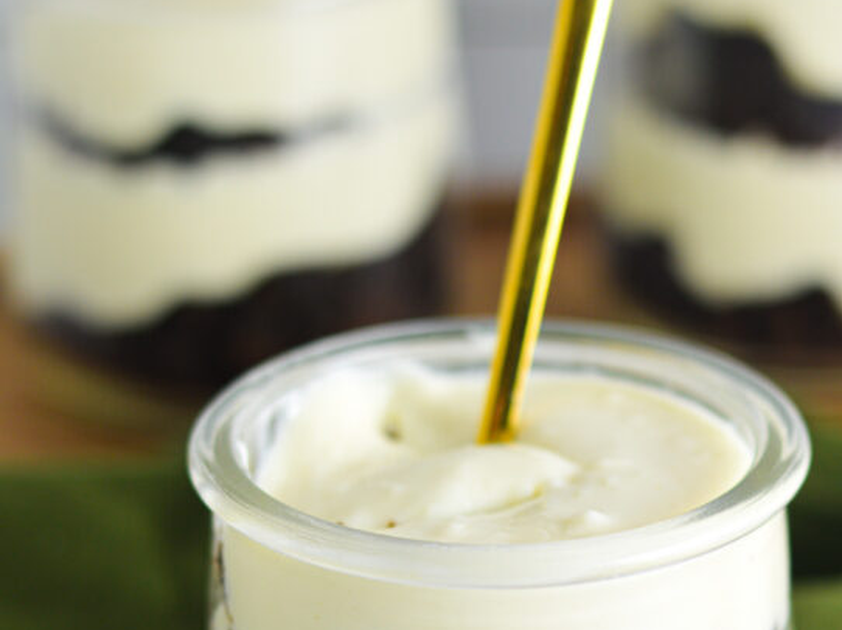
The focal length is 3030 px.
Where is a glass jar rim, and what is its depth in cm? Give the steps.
Location: (527, 557)
Endpoints: (188, 466), (808, 447)
Size in pixels = sqrt((808 - 188)**2 + (466 - 447)**2) = 620 px
Real size ~ 7.3 cm
Depth = focal length * real size / size in pixels = 3030 * 7.3 / 620 = 35.7 cm
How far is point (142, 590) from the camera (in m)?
0.455
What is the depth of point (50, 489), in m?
0.460
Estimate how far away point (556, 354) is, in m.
0.393
